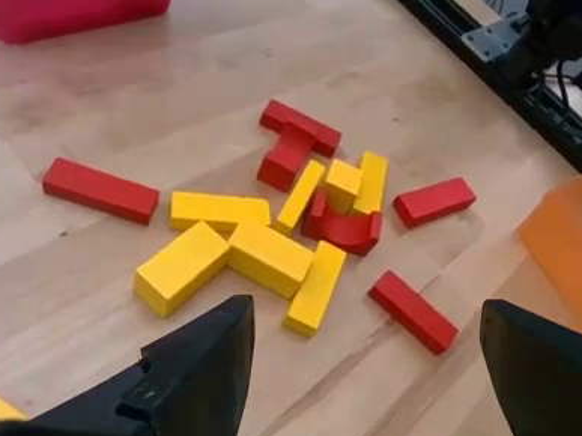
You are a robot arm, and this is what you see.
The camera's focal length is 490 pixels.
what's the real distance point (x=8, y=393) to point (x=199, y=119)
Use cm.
Somewhere around 26.0 cm.
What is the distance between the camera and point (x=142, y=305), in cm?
About 33.3 cm.
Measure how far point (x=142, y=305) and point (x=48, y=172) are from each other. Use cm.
Roughly 11.6 cm in a straight line.
